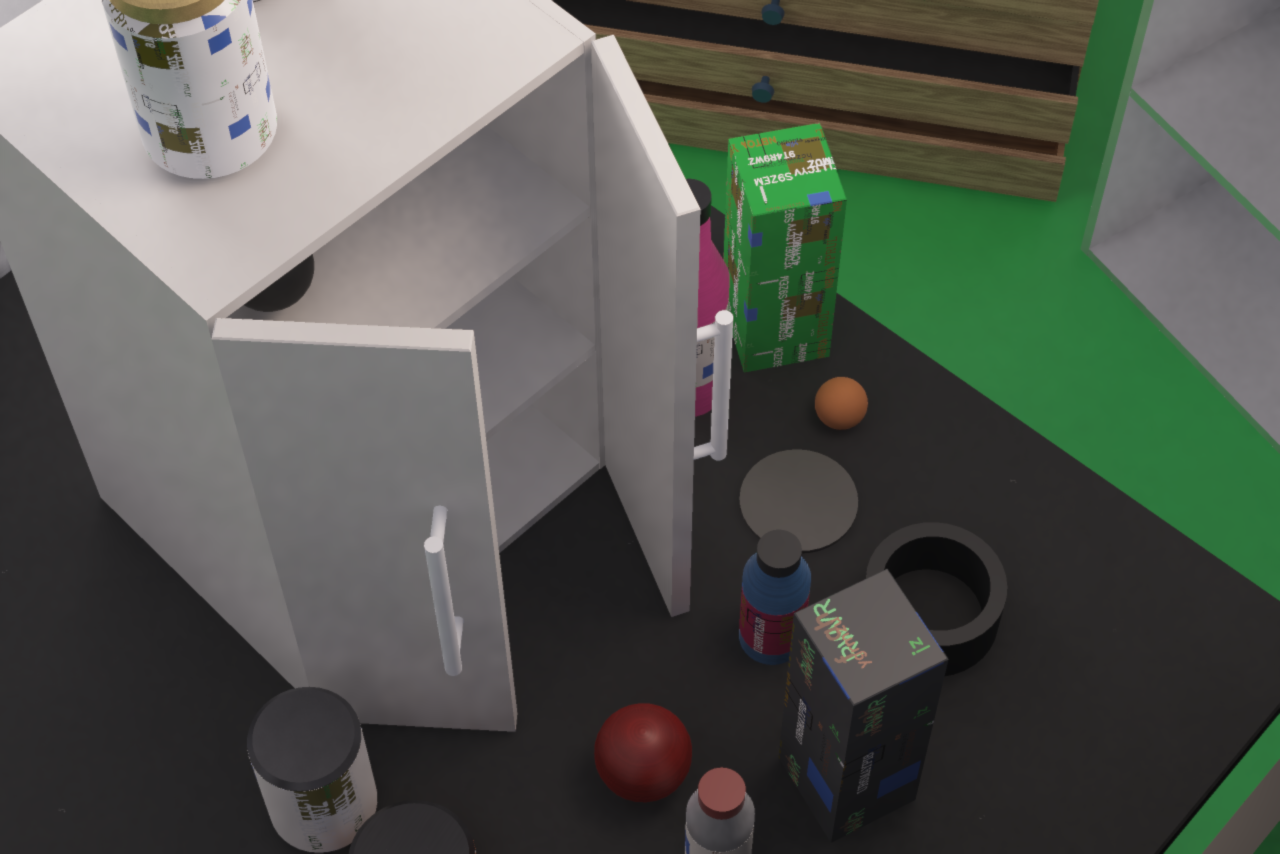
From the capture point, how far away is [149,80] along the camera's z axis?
47.20 inches

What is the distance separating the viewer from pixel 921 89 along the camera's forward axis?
8.940 feet

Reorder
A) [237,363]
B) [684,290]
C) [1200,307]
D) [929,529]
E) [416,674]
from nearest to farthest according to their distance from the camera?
[237,363] < [684,290] < [416,674] < [929,529] < [1200,307]

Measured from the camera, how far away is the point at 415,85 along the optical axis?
51.42 inches

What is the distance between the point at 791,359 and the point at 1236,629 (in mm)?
388

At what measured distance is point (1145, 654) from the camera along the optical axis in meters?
1.627

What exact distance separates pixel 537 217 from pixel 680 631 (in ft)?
1.156

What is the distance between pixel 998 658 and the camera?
1626mm

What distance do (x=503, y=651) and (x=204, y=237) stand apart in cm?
38.1

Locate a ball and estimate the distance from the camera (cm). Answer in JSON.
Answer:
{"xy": [841, 403], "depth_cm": 170.2}

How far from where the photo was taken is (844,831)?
154.4 cm

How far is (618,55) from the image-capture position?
4.324 feet

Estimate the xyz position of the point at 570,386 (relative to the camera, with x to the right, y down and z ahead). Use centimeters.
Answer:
(-5.0, -2.9, 165.8)

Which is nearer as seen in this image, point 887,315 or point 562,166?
point 562,166

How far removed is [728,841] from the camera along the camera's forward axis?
1.460 metres

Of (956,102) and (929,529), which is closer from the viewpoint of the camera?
(929,529)

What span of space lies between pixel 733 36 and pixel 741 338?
1184mm

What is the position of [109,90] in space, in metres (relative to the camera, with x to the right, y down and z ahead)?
(-0.303, -0.193, 1.305)
